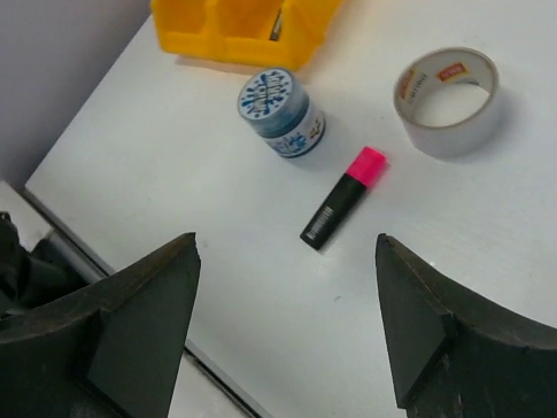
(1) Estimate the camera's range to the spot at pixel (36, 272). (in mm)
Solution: 497 mm from the camera.
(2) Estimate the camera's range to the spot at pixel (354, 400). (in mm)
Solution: 343 mm from the camera.
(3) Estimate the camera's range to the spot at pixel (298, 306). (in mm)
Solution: 397 mm from the camera.
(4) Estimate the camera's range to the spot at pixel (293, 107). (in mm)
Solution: 415 mm from the camera.
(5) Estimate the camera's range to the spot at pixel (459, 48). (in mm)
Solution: 370 mm from the camera.
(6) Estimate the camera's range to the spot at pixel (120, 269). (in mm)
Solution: 530 mm from the camera.
